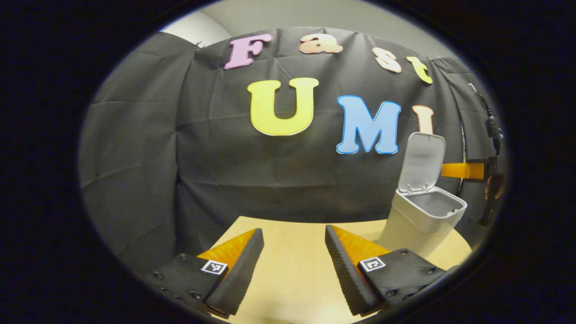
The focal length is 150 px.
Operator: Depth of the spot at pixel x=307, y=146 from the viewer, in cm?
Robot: around 55.3cm
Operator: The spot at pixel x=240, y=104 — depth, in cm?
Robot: around 54.3cm
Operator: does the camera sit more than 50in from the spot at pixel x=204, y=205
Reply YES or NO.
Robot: NO
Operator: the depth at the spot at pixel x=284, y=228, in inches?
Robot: around 22.2in
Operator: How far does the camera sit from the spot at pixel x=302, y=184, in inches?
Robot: around 23.0in
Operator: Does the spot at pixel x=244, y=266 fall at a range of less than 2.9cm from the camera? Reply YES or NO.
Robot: NO
